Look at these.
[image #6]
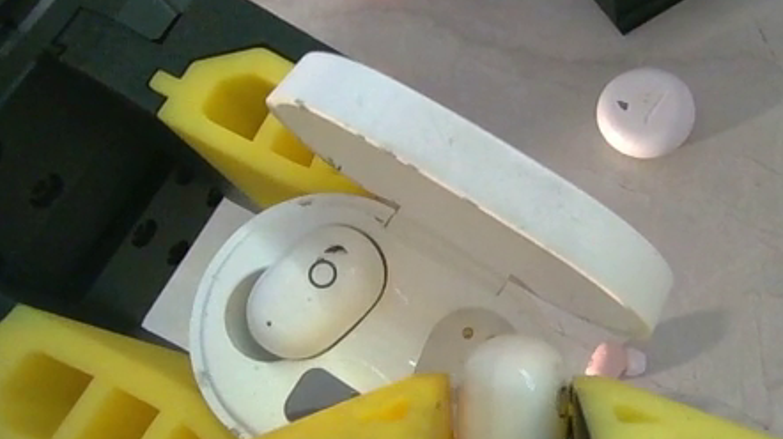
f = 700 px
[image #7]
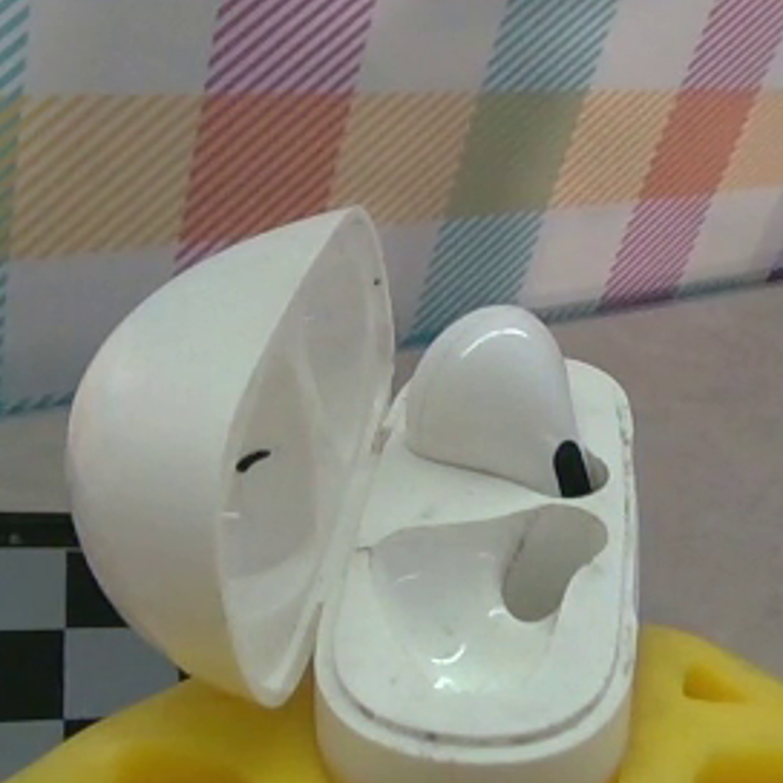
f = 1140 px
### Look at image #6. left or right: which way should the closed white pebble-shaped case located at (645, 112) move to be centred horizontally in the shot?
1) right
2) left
2

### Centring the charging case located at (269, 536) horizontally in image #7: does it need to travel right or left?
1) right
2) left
1

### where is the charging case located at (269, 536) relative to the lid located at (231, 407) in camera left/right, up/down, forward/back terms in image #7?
right by 2 mm; down by 8 mm; forward by 3 mm

